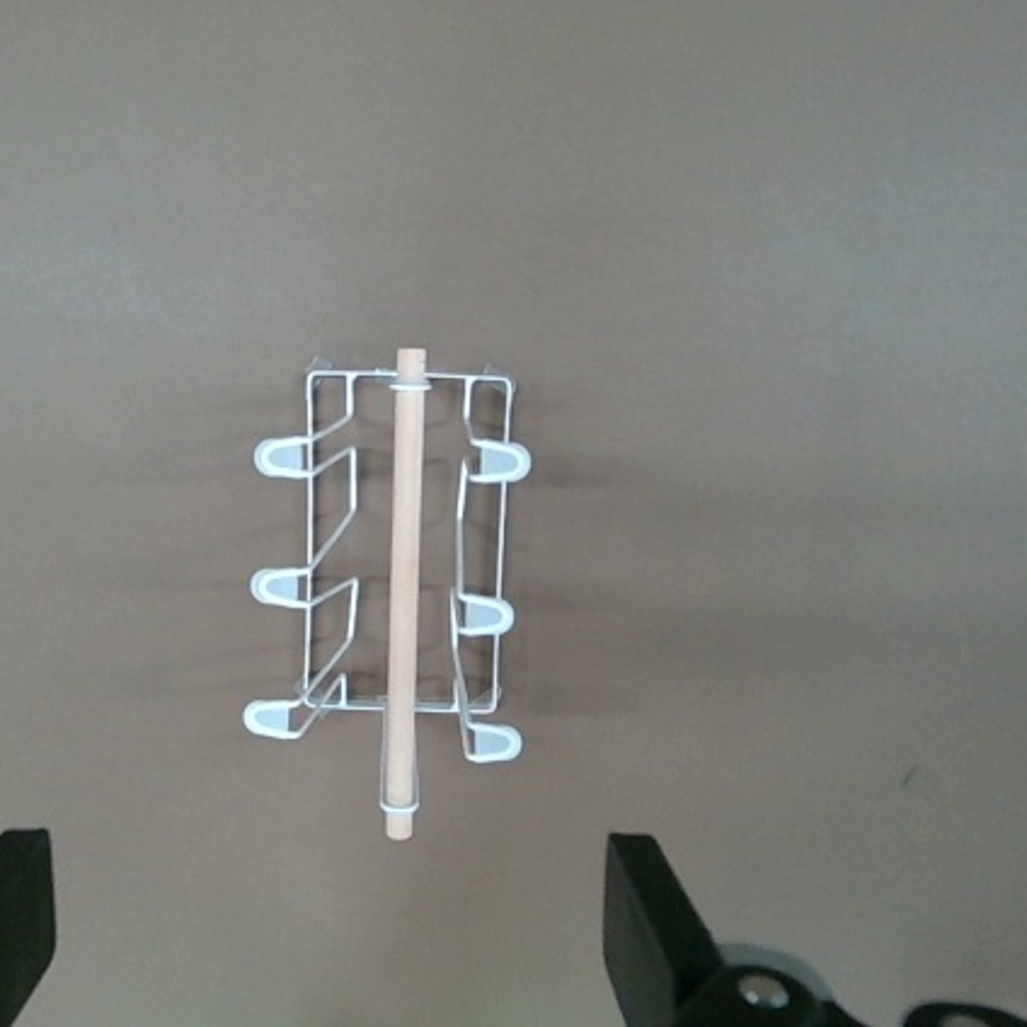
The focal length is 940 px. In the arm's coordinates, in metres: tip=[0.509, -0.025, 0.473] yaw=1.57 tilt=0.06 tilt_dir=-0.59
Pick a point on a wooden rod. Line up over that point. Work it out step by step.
Wooden rod: pixel (410, 362)
Where the gripper would land: (387, 578)
Offset right in the picture: about 0.013 m
Offset up in the picture: about 0.104 m
Picture right, in the arm's axes = (cos(yaw), sin(yaw)) = (cos(1.57), sin(1.57)) = (0.001, 1.000)
Picture up, in the arm's axes = (-sin(yaw), cos(yaw)) = (-1.000, 0.001)
Move = offset right * picture right + offset up * picture up = 0.013 * (0.001, 1.000) + 0.104 * (-1.000, 0.001) = (-0.104, 0.013) m
Target = tip + move = (0.509, -0.025) + (-0.104, 0.013) = (0.405, -0.012) m
Length of the move = sqrt((-0.104)^2 + 0.013^2) = 0.105 m
Lined up already (within 0.02 m)? 0.105 >= 0.02, so no
